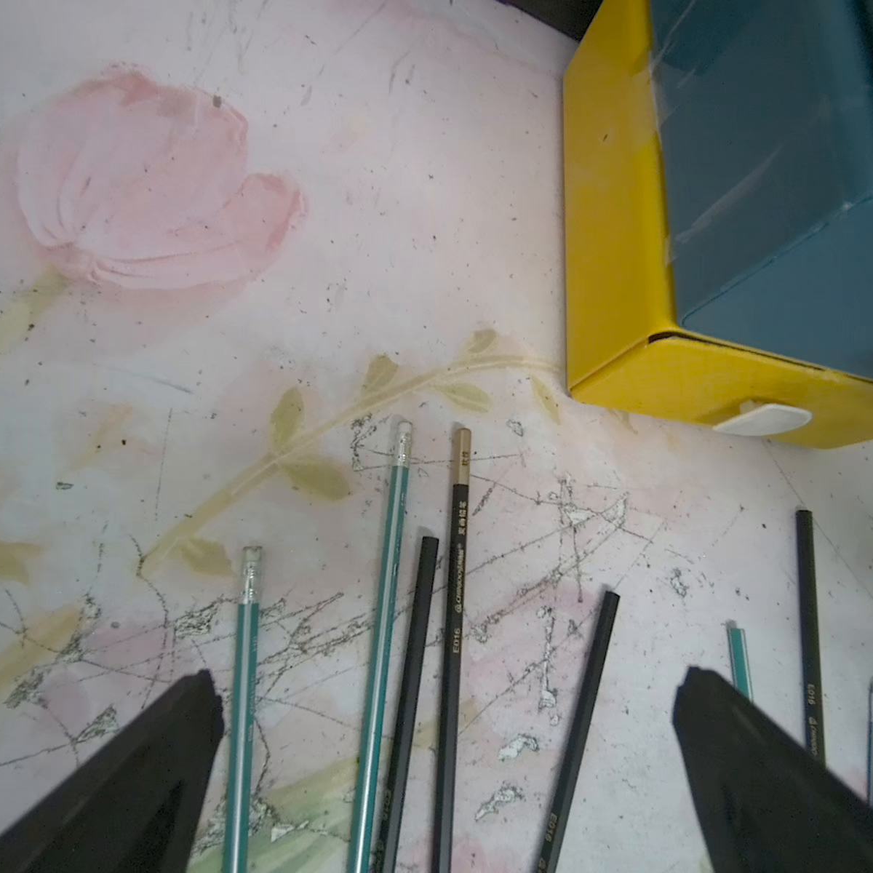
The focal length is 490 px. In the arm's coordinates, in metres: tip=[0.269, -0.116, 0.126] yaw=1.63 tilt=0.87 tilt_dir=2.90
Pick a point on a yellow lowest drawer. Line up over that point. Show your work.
Yellow lowest drawer: pixel (613, 303)
Spot straight below the gripper: (359, 659)
Error right in the picture ≈ 0.097 m
Error up in the picture ≈ 0.137 m
Picture right, in the arm's axes = (cos(yaw), sin(yaw)) = (cos(1.63), sin(1.63)) = (-0.059, 0.998)
Picture up, in the arm's axes = (-sin(yaw), cos(yaw)) = (-0.998, -0.059)
Move = error right * picture right + error up * picture up = 0.097 * (-0.059, 0.998) + 0.137 * (-0.998, -0.059) = (-0.142, 0.089) m
Goal = tip + move = (0.269, -0.116) + (-0.142, 0.089) = (0.127, -0.027) m
Length of the move = sqrt((-0.142)^2 + 0.089^2) = 0.168 m
Lined up before the move (within 0.02 m)? 0.168 >= 0.02, so no
